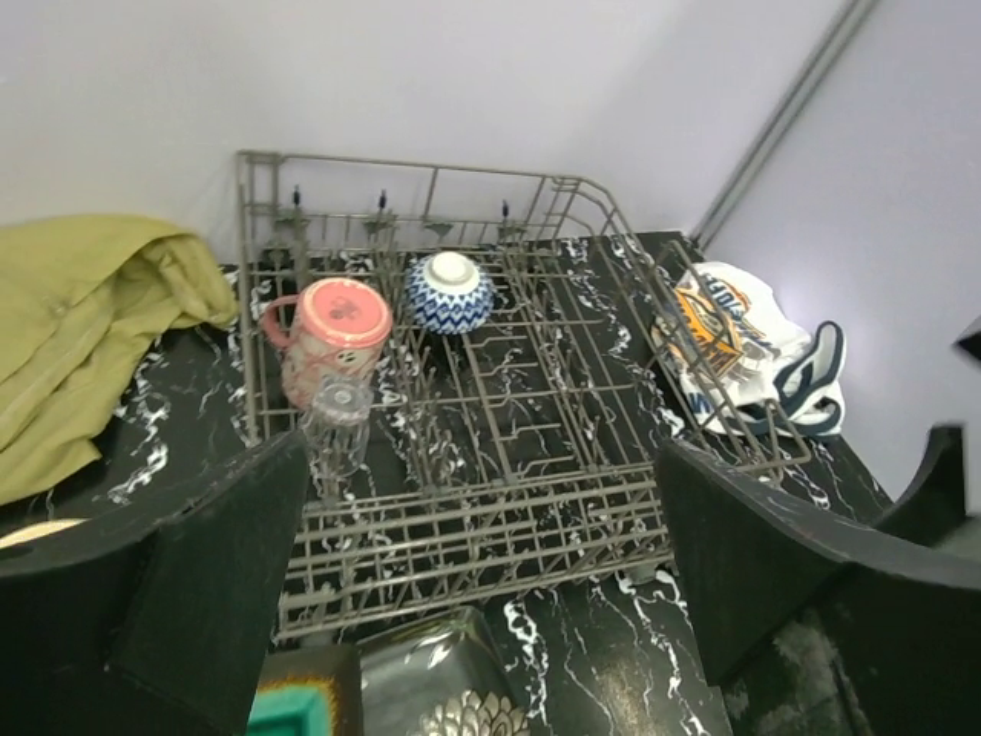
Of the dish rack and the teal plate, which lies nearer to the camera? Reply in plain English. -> The teal plate sits closer.
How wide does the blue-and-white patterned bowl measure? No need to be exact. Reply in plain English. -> It measures about 10 centimeters.
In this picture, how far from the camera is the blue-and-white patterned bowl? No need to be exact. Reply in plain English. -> The depth is 70 centimeters.
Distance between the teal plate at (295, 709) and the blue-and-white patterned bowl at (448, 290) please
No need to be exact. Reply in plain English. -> Straight line: 44 centimeters.
